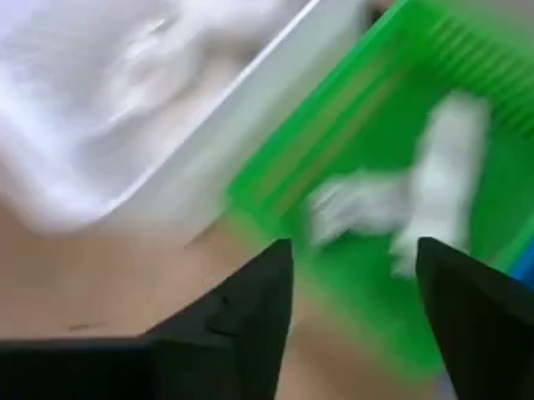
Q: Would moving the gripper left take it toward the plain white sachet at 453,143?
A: No
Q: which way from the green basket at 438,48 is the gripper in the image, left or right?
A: Left
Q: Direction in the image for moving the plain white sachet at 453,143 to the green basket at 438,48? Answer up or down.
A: Up
